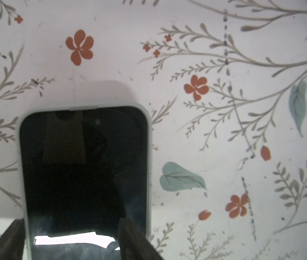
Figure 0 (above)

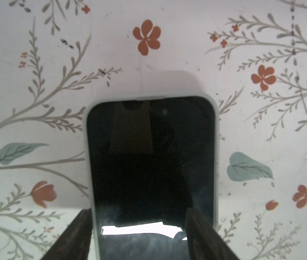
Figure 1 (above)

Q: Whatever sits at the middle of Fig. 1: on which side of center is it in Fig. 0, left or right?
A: left
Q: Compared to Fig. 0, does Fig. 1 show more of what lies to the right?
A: no
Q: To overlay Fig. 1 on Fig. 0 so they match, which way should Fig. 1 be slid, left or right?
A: left
